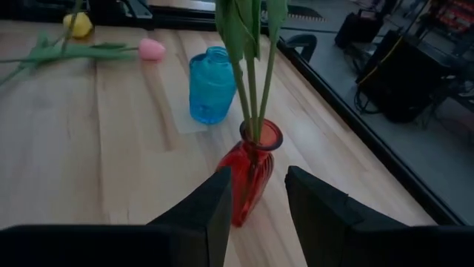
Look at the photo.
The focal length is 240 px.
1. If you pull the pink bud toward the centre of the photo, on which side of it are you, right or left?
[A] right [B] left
A
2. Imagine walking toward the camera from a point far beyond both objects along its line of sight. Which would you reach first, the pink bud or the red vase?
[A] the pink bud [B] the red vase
A
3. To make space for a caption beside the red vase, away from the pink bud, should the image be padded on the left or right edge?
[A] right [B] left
A
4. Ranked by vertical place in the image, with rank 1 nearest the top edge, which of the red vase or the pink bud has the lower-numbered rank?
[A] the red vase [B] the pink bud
B
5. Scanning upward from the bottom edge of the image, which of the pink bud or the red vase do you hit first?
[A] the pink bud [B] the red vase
B
